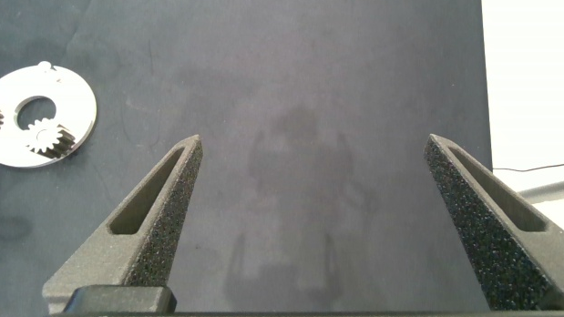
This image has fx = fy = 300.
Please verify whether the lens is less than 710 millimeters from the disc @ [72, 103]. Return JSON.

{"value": true}

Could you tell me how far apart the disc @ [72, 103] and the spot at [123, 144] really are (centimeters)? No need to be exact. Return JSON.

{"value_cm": 9}

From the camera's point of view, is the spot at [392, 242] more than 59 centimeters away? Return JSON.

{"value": false}

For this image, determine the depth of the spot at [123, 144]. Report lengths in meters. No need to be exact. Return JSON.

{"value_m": 0.37}

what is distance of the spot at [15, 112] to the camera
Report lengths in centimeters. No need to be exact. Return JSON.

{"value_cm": 37}

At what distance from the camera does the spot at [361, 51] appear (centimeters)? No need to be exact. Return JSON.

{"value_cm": 43}

